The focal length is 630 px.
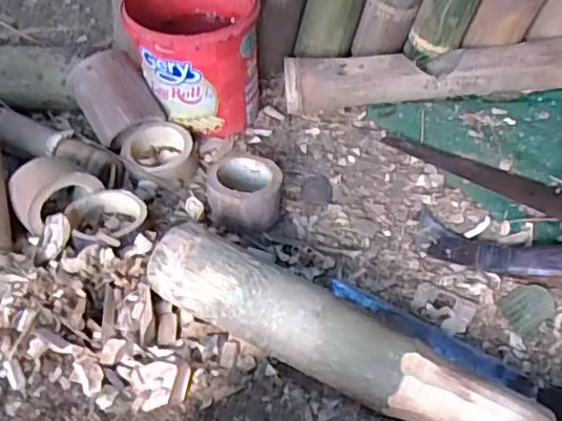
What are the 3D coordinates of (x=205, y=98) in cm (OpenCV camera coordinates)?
(-8.3, -12.4, 70.1)

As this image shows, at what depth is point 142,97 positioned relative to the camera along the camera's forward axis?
2.370 feet

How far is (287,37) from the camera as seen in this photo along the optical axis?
818 mm

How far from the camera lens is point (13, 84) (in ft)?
2.47

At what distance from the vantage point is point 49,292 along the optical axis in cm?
57.1

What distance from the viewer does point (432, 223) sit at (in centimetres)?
68.6

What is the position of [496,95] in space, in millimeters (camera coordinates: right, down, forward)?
(285, -153, 809)

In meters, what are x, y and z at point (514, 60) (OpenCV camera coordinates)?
(0.300, -0.193, 0.782)

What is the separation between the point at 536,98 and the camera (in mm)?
809

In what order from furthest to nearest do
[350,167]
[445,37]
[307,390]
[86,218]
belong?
[445,37]
[350,167]
[86,218]
[307,390]

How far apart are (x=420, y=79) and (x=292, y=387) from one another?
421 mm

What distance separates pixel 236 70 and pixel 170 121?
0.10 metres

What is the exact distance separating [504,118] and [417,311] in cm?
32.0

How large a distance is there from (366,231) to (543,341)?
21.0 centimetres

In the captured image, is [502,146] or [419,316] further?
[502,146]

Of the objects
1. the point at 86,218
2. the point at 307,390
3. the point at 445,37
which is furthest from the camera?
the point at 445,37

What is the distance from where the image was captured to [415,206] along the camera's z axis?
2.311 feet

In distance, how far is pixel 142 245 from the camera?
23.91 inches

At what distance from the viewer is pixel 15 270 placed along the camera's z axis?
0.59 m

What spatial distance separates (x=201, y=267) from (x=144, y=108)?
25.5 cm

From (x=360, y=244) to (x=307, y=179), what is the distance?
4.27 inches

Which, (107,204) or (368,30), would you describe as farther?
(368,30)

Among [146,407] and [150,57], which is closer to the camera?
[146,407]
